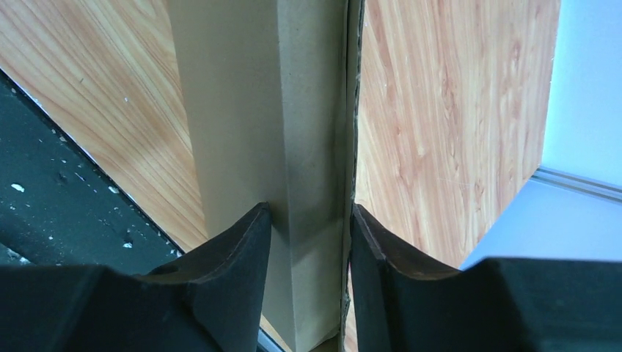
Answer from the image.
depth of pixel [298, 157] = 0.13 m
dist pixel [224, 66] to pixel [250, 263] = 0.10 m
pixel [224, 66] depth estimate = 0.15 m
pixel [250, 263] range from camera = 0.10 m
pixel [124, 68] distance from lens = 0.19 m
